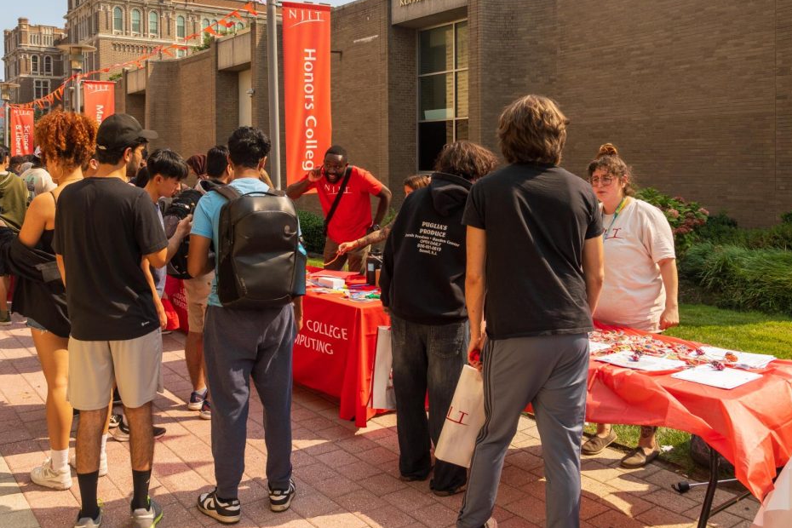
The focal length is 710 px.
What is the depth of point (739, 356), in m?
3.523
